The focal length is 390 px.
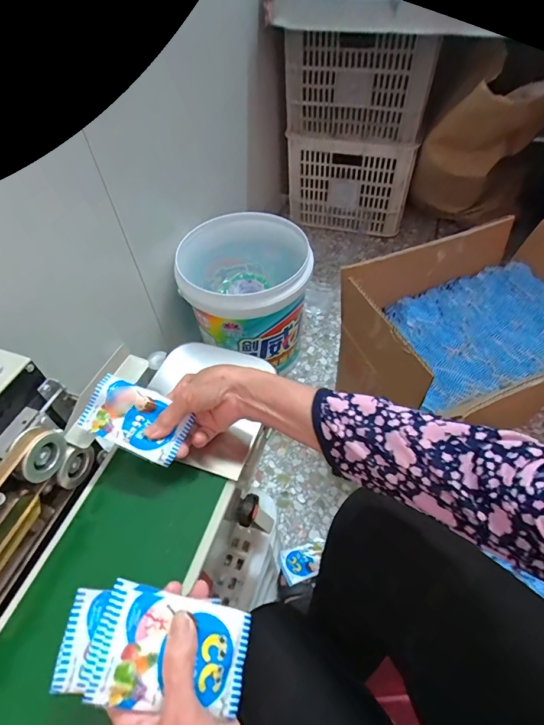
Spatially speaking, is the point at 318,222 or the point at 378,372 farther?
the point at 318,222

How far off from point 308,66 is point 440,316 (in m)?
0.825

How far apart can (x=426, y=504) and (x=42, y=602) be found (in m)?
0.422

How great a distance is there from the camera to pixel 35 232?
695 millimetres

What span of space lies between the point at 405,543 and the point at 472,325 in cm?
52.8

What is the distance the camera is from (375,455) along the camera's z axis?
0.317 m

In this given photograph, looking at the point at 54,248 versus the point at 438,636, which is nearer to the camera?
the point at 438,636

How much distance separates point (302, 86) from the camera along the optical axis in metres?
1.131

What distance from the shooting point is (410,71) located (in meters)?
1.032

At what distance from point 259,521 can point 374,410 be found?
0.259 m

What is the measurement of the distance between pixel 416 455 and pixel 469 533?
0.212 feet

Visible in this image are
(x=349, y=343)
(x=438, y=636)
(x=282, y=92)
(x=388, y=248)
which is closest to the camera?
(x=438, y=636)

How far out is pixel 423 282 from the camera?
0.831 metres

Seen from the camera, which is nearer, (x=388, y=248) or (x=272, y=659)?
(x=272, y=659)

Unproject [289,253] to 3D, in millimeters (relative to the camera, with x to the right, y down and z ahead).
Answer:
(42, -259, 937)

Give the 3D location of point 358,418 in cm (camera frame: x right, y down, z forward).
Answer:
(7.3, 4.7, 33.0)

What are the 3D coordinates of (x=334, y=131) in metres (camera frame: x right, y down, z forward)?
(0.191, -0.706, 1.202)

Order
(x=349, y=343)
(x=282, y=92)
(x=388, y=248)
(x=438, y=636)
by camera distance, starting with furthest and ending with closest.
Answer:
1. (x=388, y=248)
2. (x=282, y=92)
3. (x=349, y=343)
4. (x=438, y=636)

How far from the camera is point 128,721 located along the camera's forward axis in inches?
9.85

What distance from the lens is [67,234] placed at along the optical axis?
27.81 inches

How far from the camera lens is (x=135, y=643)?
268 mm

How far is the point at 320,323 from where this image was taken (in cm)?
117.2

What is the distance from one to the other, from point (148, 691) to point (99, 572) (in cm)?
23.7
